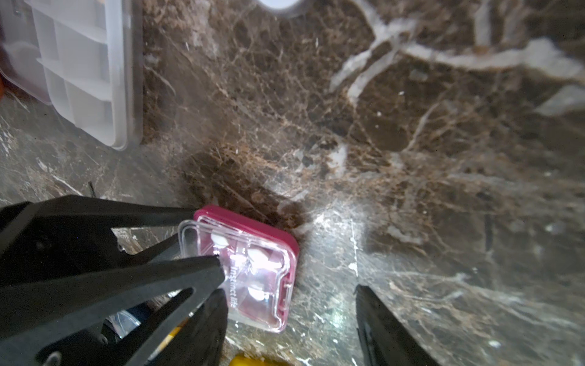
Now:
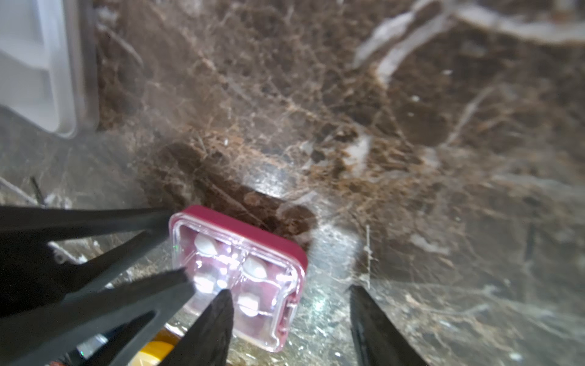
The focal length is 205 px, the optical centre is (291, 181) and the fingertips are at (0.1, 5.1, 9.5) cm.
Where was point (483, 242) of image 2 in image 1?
[449, 232]
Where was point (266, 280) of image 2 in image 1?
[267, 267]
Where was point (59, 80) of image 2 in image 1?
[118, 108]
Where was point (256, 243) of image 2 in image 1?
[257, 235]
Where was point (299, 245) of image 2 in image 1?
[295, 236]
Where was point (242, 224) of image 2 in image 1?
[248, 220]
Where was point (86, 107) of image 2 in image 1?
[133, 126]
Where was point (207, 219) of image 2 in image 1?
[219, 216]
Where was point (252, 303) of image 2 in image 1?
[258, 289]
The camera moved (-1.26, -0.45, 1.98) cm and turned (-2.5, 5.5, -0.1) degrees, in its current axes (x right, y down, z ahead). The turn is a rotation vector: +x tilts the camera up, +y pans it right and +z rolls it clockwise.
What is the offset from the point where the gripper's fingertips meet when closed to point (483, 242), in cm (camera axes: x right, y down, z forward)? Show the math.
Match in image 1: (449, 232)
Lens distortion: small
Without the rotation = (449, 232) rotated by (2.5, -5.5, 0.1) degrees = (418, 220)
Disparity in x = 418 - 483 = -65 px
Pixels from centre = 418 - 291 = 127 px
Depth = (focal length * move right - pixels from centre * move ahead) / disparity = (205 * (-1.26) - 127 * 1.98) / (-65) = (-258.3 - 251.46) / (-65) = -509.76 / (-65) = 7.8 cm
Right of the camera = (x - centre x) * depth / focal length = (483 - 291) * 7.8 / 205 = 7.3 cm
Down from the camera = (y - centre y) * depth / focal length = (242 - 181) * 7.8 / 205 = 2.3 cm
Offset = (right, down, depth) - fingertips = (7.3, 2.3, 7.8) - (0.1, 5.1, 9.5) = (7.2, -2.8, -1.7) cm
If I closed now, would that point be between the fingertips? no
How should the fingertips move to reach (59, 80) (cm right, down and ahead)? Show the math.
Match in image 1: (118, 108)
Lens distortion: small
Without the rotation = (118, 108) rotated by (2.5, -5.5, 0.1) degrees = (78, 90)
Disparity in x = 78 - 59 = 19 px
Pixels from centre = 78 - 291 = -213 px
Depth = (focal length * move right - pixels from centre * move ahead) / disparity = (205 * (-1.26) - (-213) * 1.98) / 19 = (-258.3 - (-421.74)) / 19 = 163.44 / 19 = 8.6 cm
Right of the camera ~ -9.8 cm
Down from the camera ~ -4.0 cm
Offset = (right, down, depth) - fingertips = (-9.8, -4.0, 8.6) - (0.1, 5.1, 9.5) = (-9.9, -9.1, -0.9) cm
If I closed now, would that point be between the fingertips? no
